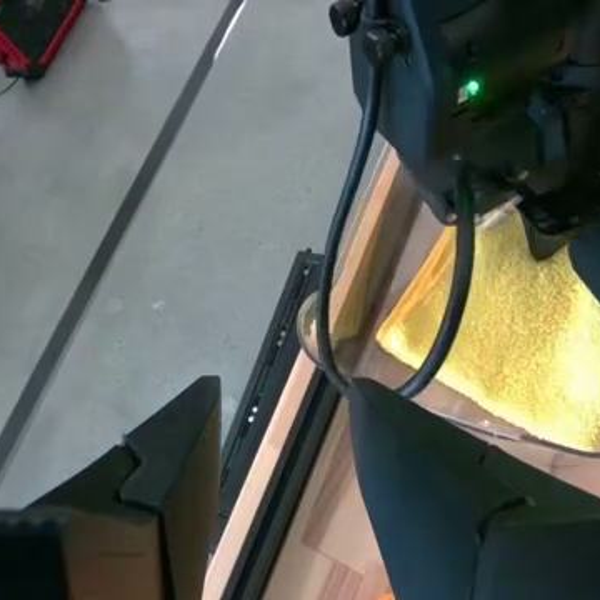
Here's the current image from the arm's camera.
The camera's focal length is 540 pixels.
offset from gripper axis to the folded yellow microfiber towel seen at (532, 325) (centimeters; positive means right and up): (17.0, -6.9)
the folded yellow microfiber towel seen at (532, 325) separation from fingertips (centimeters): 27.8
